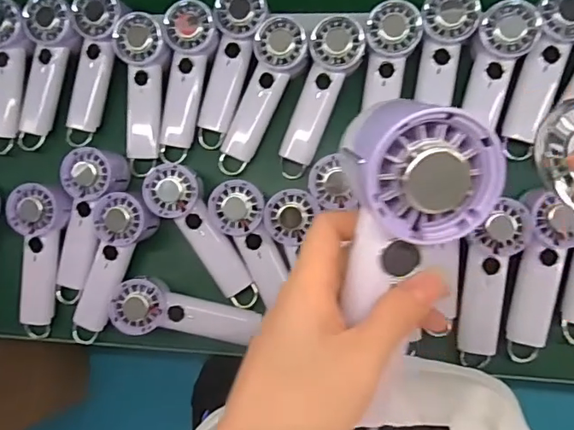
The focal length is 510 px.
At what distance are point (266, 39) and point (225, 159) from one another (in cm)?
15.2

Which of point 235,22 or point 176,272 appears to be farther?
point 176,272

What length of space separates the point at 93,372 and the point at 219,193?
1.115 meters

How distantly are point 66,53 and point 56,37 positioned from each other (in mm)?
21

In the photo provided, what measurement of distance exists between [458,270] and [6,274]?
607 millimetres

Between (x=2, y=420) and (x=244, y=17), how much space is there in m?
1.274

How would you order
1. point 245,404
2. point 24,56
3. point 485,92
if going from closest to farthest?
point 245,404
point 485,92
point 24,56

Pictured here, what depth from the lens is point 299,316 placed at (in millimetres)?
237

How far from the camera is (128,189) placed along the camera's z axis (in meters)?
0.645

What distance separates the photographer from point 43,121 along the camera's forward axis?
65.2 cm

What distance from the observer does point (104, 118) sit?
2.153 ft

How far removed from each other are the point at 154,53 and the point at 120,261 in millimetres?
259

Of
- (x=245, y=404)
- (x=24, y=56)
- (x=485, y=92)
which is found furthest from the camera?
(x=24, y=56)

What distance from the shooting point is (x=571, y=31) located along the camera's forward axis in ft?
1.875

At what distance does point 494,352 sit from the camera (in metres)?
0.584

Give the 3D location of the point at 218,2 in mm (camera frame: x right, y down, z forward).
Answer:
(-82, -253, 594)

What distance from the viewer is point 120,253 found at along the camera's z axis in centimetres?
60.8

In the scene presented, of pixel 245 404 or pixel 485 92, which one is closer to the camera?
pixel 245 404

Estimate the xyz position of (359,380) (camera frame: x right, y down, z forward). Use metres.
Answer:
(0.032, 0.074, 0.232)

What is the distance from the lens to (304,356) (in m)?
0.230

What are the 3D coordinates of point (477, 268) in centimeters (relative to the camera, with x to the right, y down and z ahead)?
(21.1, 5.9, 57.7)

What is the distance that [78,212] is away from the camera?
0.620 metres
